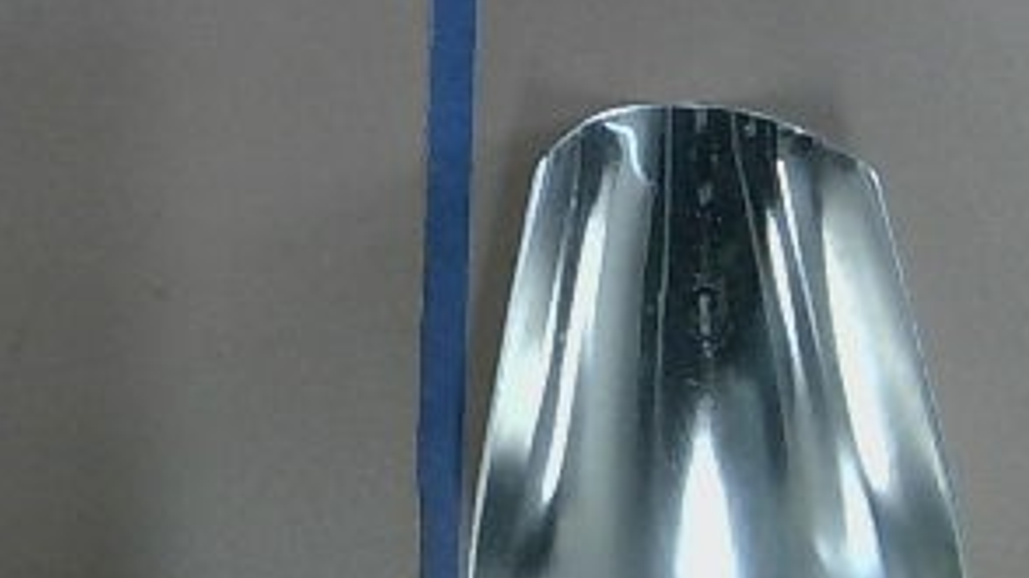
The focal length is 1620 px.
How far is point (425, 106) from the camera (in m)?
0.35
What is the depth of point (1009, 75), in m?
0.35
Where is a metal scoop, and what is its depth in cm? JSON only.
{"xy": [715, 492], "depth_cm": 33.9}
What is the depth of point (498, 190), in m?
0.35
